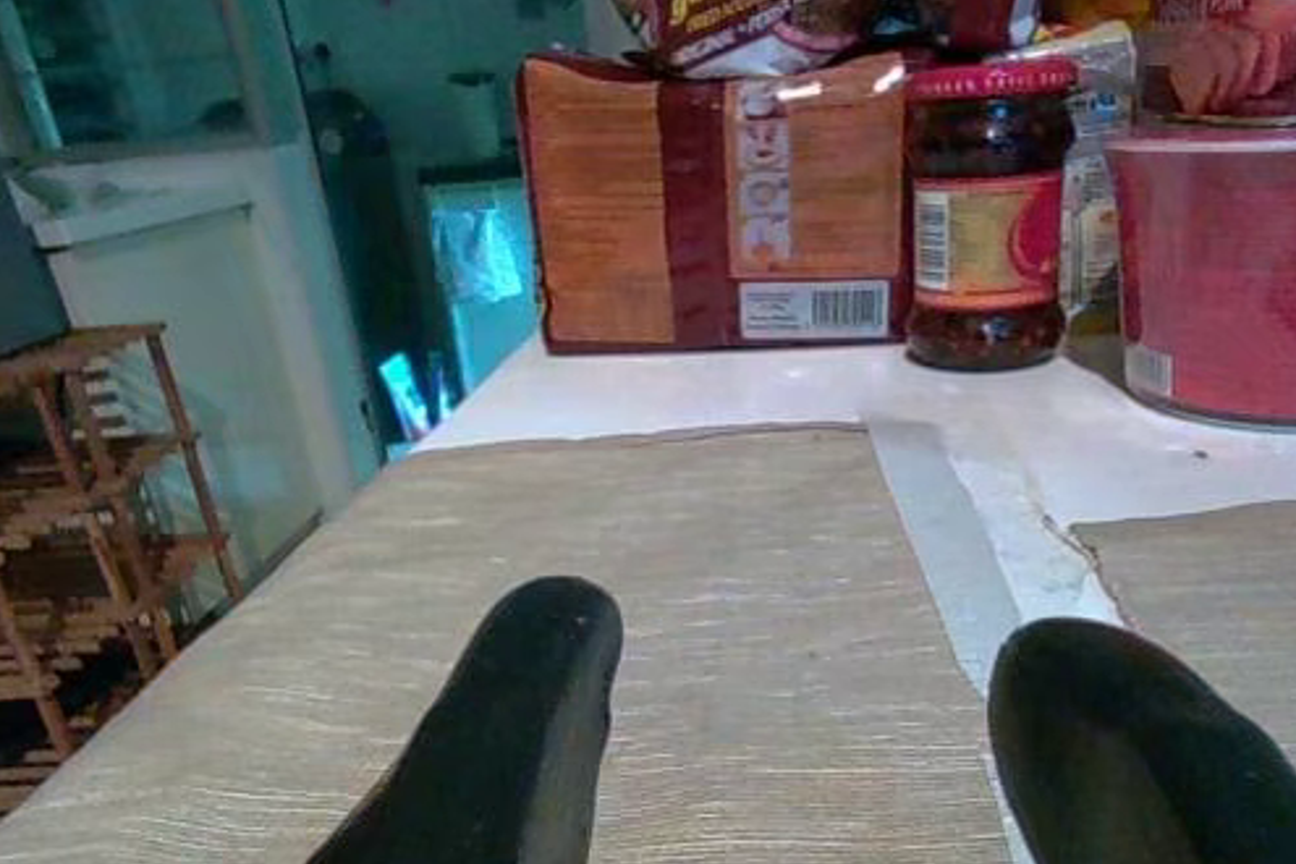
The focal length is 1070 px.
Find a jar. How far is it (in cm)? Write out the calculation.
Pixel: (990, 124)
Edges: (993, 66), (993, 370)
Apparent span = 370 − 66 = 304 px
True span ≈ 10.6 cm
Depth = focal length × true span / apparent span = 1070 × 10.6 / 304 = 37.3 cm
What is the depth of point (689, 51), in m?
0.422
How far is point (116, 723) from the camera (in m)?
0.216
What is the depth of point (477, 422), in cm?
40.3
